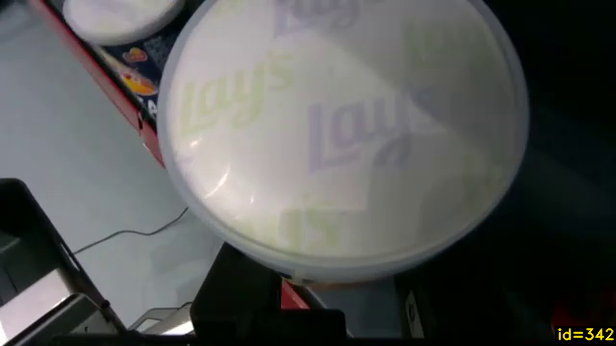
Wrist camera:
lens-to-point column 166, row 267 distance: 4.1 ft
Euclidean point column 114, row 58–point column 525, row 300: 1.2 ft
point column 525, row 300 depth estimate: 0.9 ft
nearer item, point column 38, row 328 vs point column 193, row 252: point column 38, row 328
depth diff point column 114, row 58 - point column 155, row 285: -3.4 ft
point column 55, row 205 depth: 4.4 ft
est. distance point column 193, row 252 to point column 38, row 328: 2.8 ft
